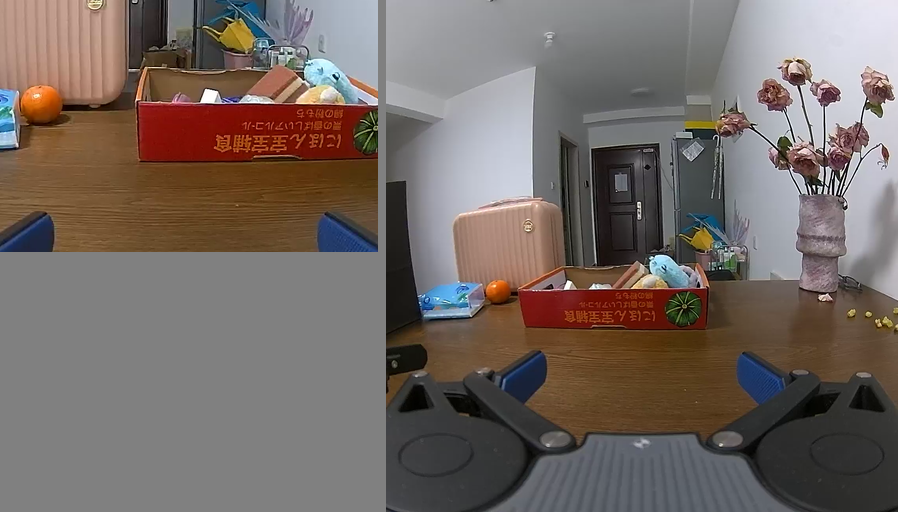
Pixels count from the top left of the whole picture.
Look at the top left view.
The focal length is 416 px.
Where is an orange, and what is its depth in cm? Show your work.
Position in the image: (41, 105)
Edges: (39, 85), (43, 124)
Span in the image = sqrt((43 - 39)^2 + (124 - 85)^2) = 39 px
Real span ≈ 5.8 cm
Distance from the camera = focal length * real span / span in the image = 416 * 5.8 / 39 = 61.9 cm
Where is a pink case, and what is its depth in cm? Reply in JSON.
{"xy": [39, 32], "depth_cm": 62.0}
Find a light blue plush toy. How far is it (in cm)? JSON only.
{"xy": [328, 77], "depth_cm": 52.2}
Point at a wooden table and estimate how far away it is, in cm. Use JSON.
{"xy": [190, 193], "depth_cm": 39.9}
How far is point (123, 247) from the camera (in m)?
0.305
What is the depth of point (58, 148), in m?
0.501
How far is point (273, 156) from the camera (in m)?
0.485
